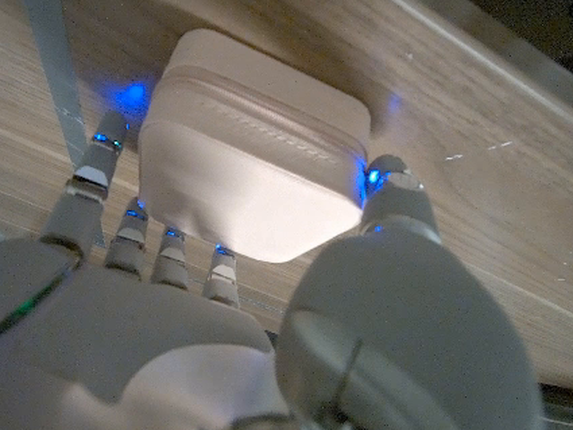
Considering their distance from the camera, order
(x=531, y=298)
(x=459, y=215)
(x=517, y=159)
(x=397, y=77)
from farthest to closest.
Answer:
(x=531, y=298)
(x=459, y=215)
(x=517, y=159)
(x=397, y=77)

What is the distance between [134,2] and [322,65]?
0.254 feet

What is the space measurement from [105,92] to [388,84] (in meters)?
0.14

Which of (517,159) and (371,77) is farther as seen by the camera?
(517,159)

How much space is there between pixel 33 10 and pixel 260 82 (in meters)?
0.11

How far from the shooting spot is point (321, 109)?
0.398 ft

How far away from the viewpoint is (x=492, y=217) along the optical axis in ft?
0.62

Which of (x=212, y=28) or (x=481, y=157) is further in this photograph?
(x=481, y=157)

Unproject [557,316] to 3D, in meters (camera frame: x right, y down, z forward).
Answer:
(0.211, 0.075, 0.288)

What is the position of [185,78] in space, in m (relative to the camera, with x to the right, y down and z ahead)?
(-0.036, -0.045, 0.101)

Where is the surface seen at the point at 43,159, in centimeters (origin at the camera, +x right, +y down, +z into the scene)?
(-21.1, -4.5, 22.5)

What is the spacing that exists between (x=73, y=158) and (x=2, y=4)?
123 mm

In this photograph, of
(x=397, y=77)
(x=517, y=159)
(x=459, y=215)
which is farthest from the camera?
(x=459, y=215)

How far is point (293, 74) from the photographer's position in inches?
4.74

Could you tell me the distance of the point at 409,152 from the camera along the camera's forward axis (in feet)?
0.51

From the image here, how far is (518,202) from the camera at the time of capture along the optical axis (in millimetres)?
176

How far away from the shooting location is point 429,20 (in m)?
0.11

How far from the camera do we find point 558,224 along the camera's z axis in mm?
186

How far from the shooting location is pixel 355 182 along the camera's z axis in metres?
0.12

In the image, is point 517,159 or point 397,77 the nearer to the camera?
point 397,77

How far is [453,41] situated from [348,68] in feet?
0.11

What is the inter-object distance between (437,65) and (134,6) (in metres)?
0.12

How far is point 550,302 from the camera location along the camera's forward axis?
10.58 inches
